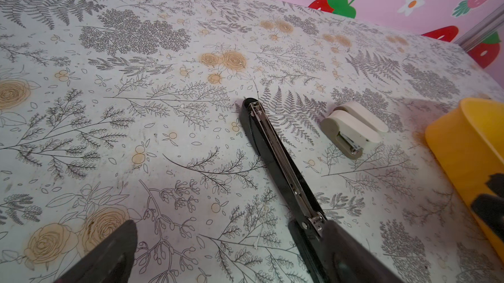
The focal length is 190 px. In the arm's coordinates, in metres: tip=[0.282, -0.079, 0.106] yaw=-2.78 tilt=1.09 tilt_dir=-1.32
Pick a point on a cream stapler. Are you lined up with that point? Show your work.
Cream stapler: at (352, 128)
Going straight down, the gripper lands at: (206, 247)
Offset right in the picture: about 0.177 m
Offset up in the picture: about 0.119 m
Picture right, in the arm's axes = (cos(yaw), sin(yaw)) = (cos(-2.78), sin(-2.78)) = (-0.935, -0.354)
Picture up, in the arm's axes = (-sin(yaw), cos(yaw)) = (0.354, -0.935)
Move = offset right * picture right + offset up * picture up = 0.177 * (-0.935, -0.354) + 0.119 * (0.354, -0.935) = (-0.123, -0.174) m
New position = tip + move = (0.282, -0.079) + (-0.123, -0.174) = (0.159, -0.253) m
Distance to move = sqrt((-0.123)^2 + (-0.174)^2) = 0.213 m
Lined up (within 0.02 m)? 0.213 >= 0.02, so no
